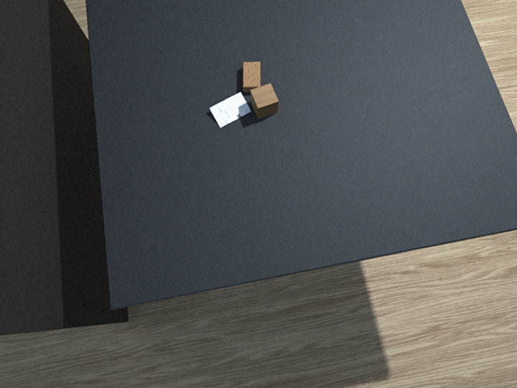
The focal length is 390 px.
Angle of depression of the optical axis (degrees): 73
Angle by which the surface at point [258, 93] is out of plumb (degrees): 90
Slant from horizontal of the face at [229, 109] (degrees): 16
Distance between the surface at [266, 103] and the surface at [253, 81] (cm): 8.5
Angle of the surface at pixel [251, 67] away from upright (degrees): 90
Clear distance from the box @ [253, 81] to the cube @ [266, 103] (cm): 1.5
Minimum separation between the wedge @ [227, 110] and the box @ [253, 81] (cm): 1.0
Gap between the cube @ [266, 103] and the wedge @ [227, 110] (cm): 0.9
